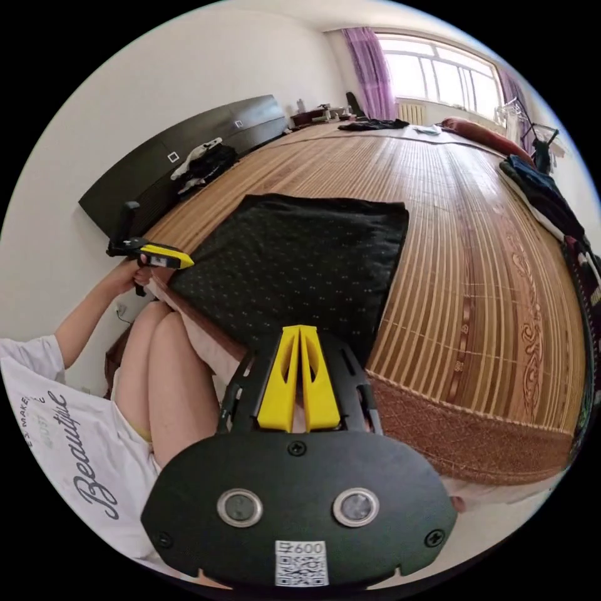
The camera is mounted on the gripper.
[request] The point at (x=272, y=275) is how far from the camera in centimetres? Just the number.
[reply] 27.6
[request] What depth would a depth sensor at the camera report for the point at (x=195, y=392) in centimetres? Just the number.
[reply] 29.5
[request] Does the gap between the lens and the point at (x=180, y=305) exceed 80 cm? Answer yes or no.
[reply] no
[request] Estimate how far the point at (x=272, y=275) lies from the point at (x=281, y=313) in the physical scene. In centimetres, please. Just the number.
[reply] 7.4
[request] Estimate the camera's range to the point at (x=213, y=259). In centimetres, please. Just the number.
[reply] 35.0
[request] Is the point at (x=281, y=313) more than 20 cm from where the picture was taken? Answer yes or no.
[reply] yes
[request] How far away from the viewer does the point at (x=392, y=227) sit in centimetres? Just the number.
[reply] 25.7
